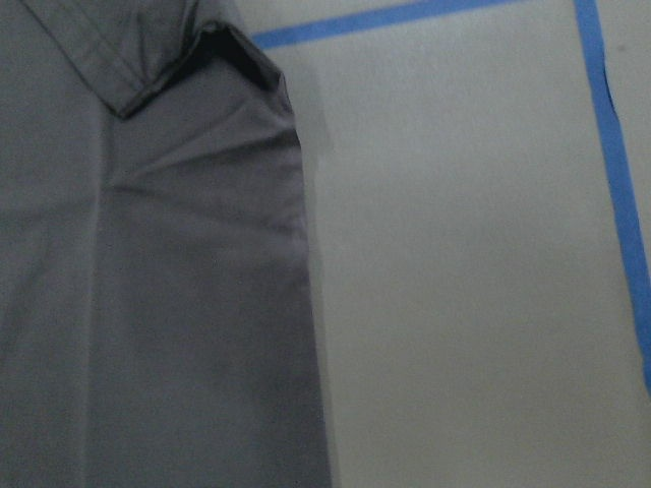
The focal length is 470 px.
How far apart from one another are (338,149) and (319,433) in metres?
0.13

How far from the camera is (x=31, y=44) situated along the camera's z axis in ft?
0.83

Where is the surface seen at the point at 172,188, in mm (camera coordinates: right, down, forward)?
(-77, -27, 236)

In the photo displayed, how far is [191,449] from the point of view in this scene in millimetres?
223

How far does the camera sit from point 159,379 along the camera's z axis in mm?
228

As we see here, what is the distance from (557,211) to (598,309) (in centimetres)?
4.6

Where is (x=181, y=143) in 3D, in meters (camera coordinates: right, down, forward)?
(-0.073, -0.050, 0.236)

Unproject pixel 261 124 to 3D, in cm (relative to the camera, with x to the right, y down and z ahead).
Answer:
(-3.2, -5.8, 23.0)

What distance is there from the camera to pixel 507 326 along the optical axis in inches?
8.29

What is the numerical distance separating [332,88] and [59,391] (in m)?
0.20

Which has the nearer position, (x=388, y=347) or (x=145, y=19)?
(x=388, y=347)

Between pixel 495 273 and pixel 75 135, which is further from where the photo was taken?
pixel 75 135

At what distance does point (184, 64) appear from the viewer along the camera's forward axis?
236 mm

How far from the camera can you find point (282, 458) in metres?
0.22

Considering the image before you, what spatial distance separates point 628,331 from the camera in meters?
0.20

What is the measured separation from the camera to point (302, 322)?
223 millimetres

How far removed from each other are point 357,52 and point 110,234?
0.15 metres

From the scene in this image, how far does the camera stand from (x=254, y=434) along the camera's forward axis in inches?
8.70

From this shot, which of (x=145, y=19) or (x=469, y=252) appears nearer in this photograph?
(x=469, y=252)

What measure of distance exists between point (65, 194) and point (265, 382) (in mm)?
142

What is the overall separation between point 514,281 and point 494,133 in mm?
69
